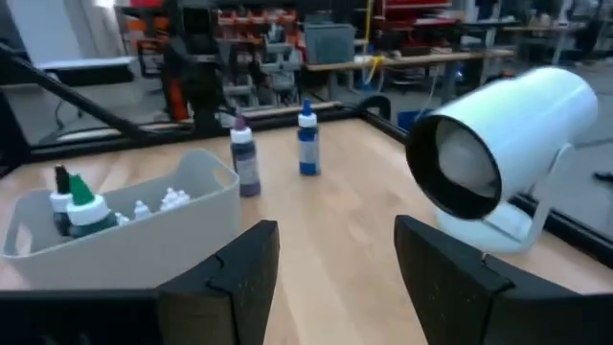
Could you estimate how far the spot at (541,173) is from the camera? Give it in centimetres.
Roughly 26.2 centimetres.
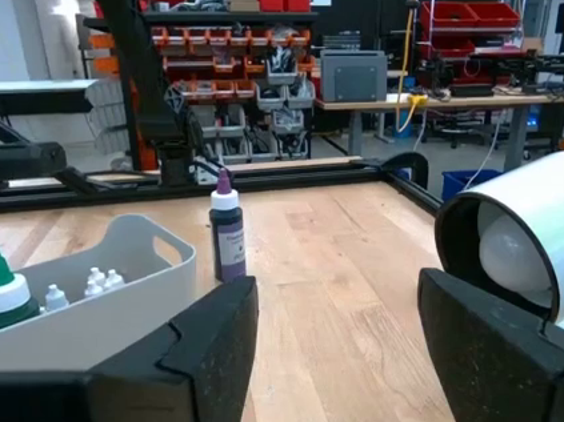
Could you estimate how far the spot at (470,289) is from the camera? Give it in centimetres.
Roughly 9.0 centimetres.
